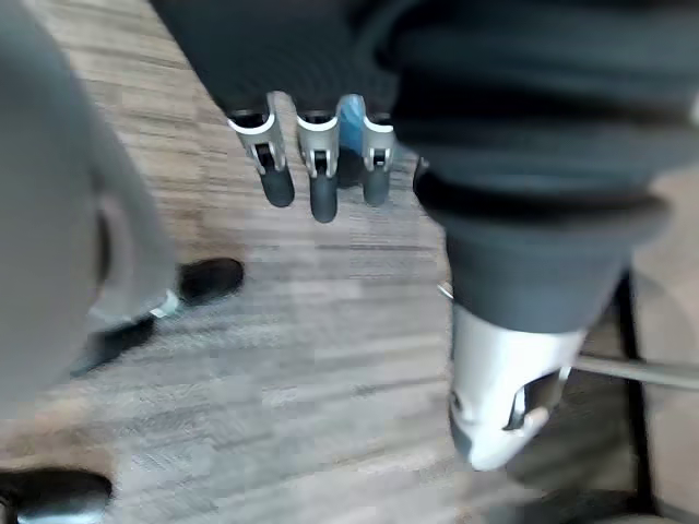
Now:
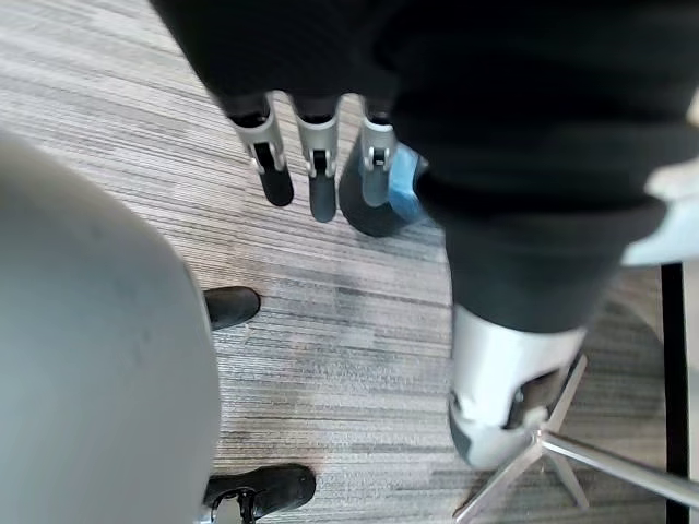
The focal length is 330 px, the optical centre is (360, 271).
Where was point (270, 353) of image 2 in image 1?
[261, 319]
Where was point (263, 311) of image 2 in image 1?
[248, 280]
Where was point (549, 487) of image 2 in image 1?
hidden
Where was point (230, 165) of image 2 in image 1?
[185, 131]
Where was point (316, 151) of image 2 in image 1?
on the gripper
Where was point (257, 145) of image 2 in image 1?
on the gripper
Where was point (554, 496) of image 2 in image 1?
hidden
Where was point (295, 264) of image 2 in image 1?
[271, 230]
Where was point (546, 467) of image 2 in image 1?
hidden
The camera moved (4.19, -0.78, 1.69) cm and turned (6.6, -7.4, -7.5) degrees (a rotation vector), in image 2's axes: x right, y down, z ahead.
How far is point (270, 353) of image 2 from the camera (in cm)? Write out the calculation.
Same point in image 1: (261, 319)
Lens distortion: small
Corrected for the turn = (261, 319) rotated by (-6.6, 7.4, 7.5) degrees = (297, 346)
Disparity in x = 297 - 270 = 27 px
Pixels from centre = 297 - 360 = -63 px
Depth = (focal length * move right - pixels from centre * move ahead) / disparity = (330 * 4.19 - (-63) * 1.69) / 27 = (1382.7 - (-106.47)) / 27 = 1489.17 / 27 = 55.2 cm
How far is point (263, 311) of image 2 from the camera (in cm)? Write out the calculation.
Same point in image 1: (248, 280)
Lens distortion: small
Corrected for the turn = (248, 280) rotated by (-6.6, 7.4, 7.5) degrees = (290, 306)
Disparity in x = 290 - 263 = 27 px
Pixels from centre = 290 - 360 = -70 px
Depth = (focal length * move right - pixels from centre * move ahead) / disparity = (330 * 4.19 - (-70) * 1.69) / 27 = (1382.7 - (-118.3)) / 27 = 1501 / 27 = 55.6 cm
